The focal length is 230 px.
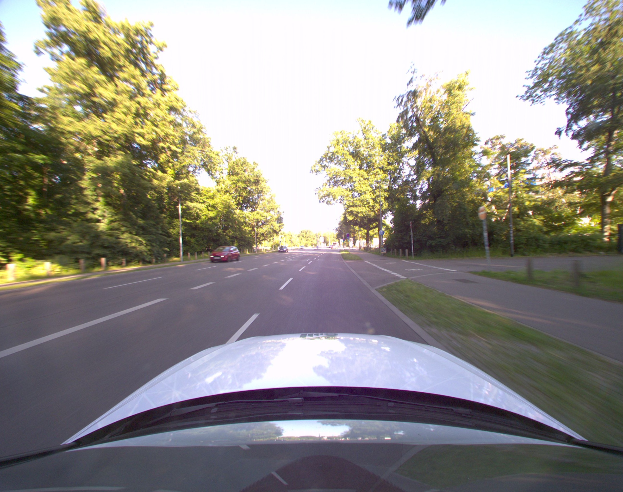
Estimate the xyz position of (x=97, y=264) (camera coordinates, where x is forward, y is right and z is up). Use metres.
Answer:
(16.93, -15.83, -1.40)

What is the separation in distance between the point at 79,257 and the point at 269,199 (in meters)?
41.6

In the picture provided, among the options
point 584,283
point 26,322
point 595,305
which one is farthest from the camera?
point 584,283

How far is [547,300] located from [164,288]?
11476 millimetres

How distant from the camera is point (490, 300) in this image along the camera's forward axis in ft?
19.5

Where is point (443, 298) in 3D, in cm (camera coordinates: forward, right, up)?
(606, 333, -137)

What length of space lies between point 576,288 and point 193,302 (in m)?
10.6

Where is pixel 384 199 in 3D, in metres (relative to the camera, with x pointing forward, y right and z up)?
(41.48, 12.30, 7.89)

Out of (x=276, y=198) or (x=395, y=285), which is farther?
(x=276, y=198)

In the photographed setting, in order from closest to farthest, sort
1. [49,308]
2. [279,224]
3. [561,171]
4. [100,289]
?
[49,308]
[100,289]
[561,171]
[279,224]

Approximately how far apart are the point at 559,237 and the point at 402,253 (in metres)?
12.1

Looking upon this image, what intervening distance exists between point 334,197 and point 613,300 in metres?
32.8

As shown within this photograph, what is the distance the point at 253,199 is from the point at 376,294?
5571 centimetres

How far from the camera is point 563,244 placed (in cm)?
1814

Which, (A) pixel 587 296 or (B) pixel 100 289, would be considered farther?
(B) pixel 100 289

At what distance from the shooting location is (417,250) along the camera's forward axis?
22632 millimetres

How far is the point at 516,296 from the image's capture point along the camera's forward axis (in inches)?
246

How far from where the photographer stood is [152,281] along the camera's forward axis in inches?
393

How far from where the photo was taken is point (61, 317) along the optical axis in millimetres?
5018

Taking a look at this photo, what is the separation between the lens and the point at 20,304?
20.4ft

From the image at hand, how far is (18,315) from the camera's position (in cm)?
518

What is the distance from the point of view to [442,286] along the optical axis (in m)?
7.88

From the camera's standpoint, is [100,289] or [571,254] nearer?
[100,289]
